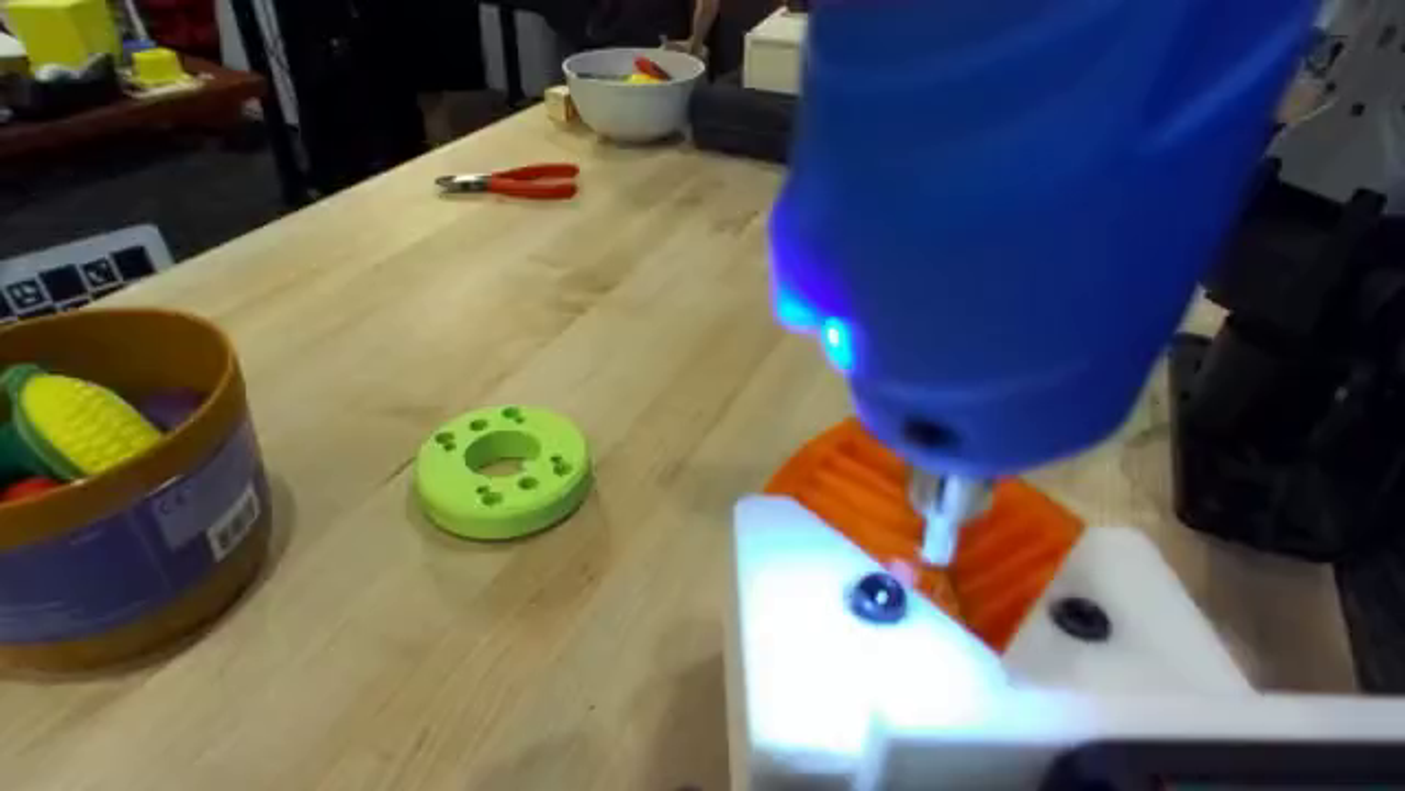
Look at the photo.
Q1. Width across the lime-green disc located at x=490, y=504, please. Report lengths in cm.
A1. approx. 8.6 cm

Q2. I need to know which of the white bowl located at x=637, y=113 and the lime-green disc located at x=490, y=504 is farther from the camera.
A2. the white bowl

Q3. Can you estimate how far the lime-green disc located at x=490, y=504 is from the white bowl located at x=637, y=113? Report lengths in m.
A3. approx. 0.563 m

